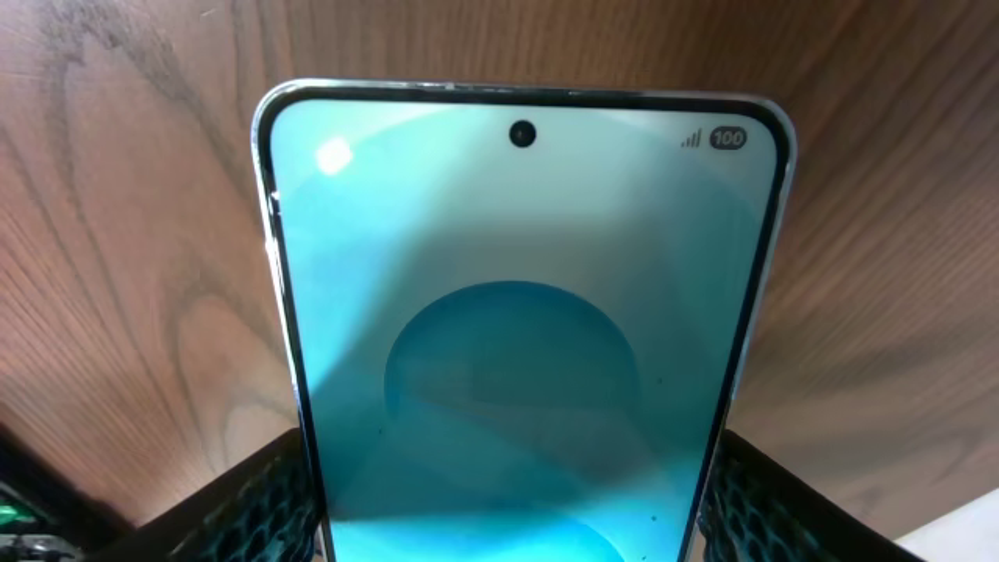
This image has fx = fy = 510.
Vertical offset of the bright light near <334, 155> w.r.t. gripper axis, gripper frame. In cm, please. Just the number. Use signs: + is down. -5.8
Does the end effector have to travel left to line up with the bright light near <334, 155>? Yes
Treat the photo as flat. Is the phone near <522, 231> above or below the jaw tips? Above
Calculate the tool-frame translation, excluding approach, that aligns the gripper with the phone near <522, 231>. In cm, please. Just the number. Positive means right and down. (0.4, -4.8)
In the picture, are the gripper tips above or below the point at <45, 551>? Above
